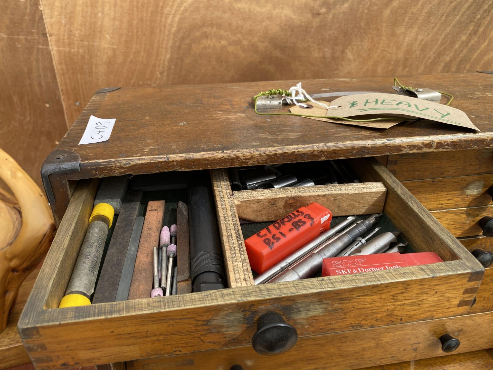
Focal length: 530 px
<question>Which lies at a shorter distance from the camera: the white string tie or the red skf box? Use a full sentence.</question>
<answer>Of the red skf box and the white string tie, the one nearer the lens is the red skf box.</answer>
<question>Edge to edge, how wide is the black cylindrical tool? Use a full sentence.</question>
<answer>Width-wise, the black cylindrical tool comes in at 1.6 centimetres.</answer>
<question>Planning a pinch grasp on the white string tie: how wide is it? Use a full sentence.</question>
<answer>The width of the white string tie is 1.7 centimetres.</answer>
